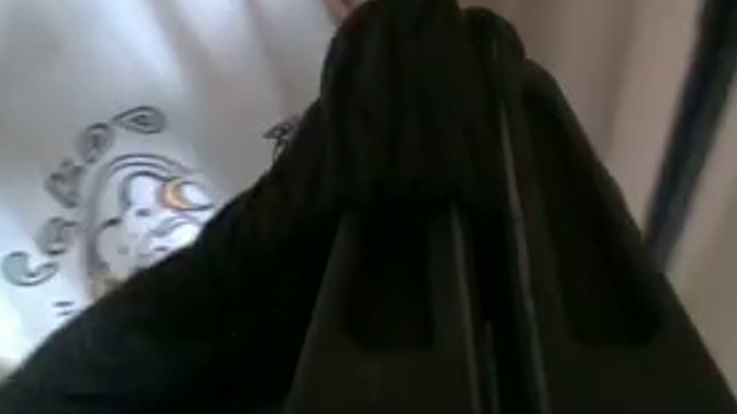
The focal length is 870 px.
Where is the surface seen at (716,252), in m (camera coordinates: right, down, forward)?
(0.355, 0.045, 0.888)

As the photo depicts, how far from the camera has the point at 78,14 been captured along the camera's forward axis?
0.534 meters

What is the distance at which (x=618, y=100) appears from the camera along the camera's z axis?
0.644 meters

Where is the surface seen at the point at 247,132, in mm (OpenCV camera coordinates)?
(-95, -60, 683)

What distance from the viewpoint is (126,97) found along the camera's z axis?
2.013 ft

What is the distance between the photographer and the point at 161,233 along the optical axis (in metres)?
0.754

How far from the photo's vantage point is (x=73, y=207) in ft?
2.085

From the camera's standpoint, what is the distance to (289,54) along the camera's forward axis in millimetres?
660

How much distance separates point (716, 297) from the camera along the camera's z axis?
0.940m

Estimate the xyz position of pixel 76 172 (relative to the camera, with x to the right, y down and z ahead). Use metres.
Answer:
(-0.209, -0.027, 0.630)

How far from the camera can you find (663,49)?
577mm

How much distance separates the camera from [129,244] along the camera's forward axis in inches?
29.21
